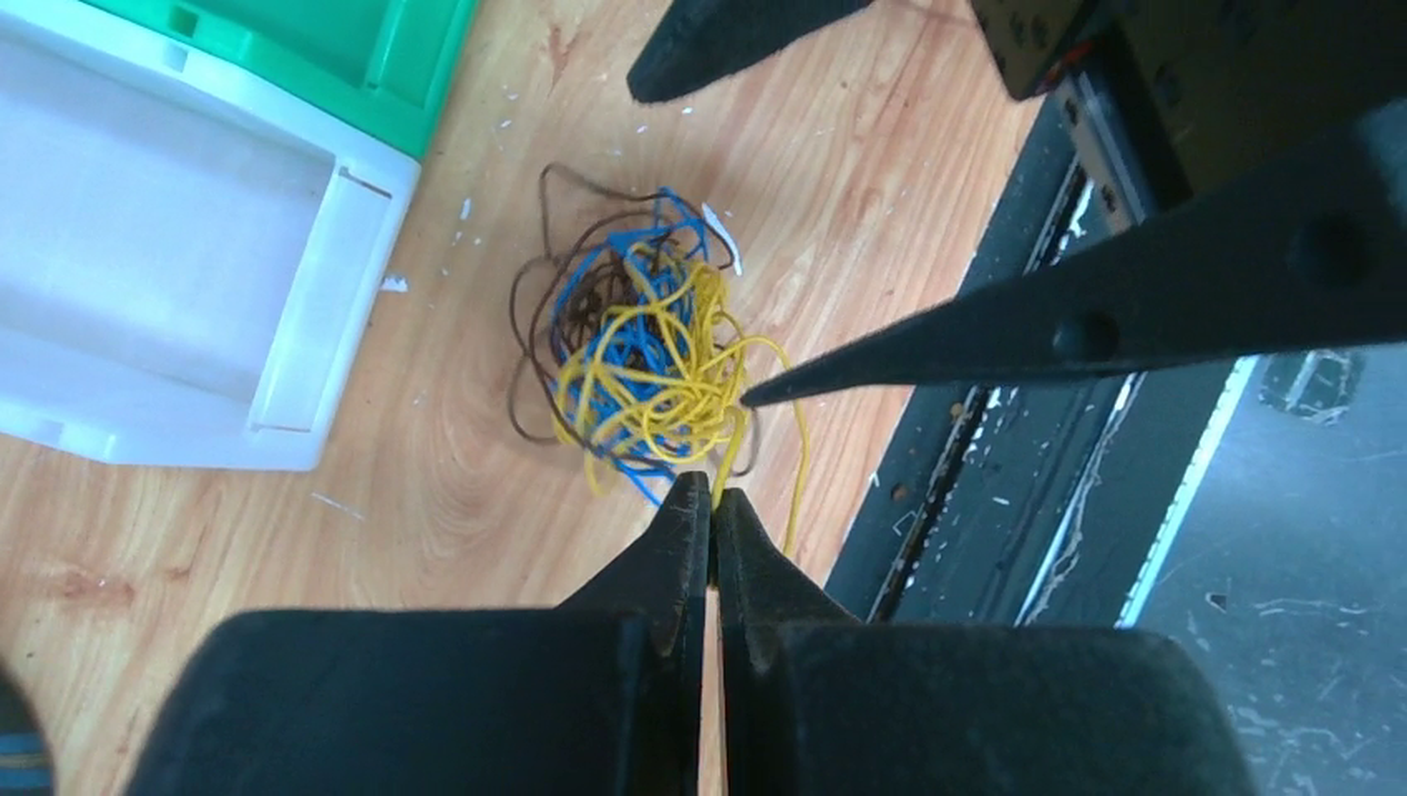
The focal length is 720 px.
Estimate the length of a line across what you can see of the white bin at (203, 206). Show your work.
True size ~ 12.0 cm
Edge pixels: (81, 454), (219, 60)
Size in the image = sqrt((219 - 81)**2 + (454 - 60)**2) = 417 px
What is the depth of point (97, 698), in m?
0.284
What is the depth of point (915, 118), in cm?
32.0
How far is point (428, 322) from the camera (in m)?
0.292
